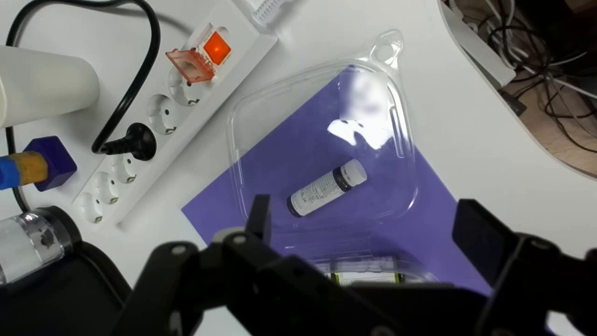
Query: depth of the single bottle near column 326, row 189
A. 31 centimeters B. 56 centimeters
Result: A
Query: Looking at this photo, what's the depth of the spot at pixel column 429, row 247?
A. 32 centimeters B. 56 centimeters C. 18 centimeters D. 100 centimeters
Result: A
Query: How do the spot at pixel column 288, row 271 and the spot at pixel column 305, row 39 compare, which is closer to the camera?
A. the spot at pixel column 305, row 39 B. the spot at pixel column 288, row 271
Result: B
Query: Find the depth of the spot at pixel column 164, row 252.
A. 18 centimeters B. 11 centimeters
Result: B
Query: which is deeper the spot at pixel column 246, row 169 or the spot at pixel column 534, row 95
A. the spot at pixel column 534, row 95 B. the spot at pixel column 246, row 169
Result: A
Query: Distance of the spot at pixel column 484, row 132 from the lens?
A. 46 centimeters B. 126 centimeters C. 76 centimeters D. 28 centimeters
Result: D
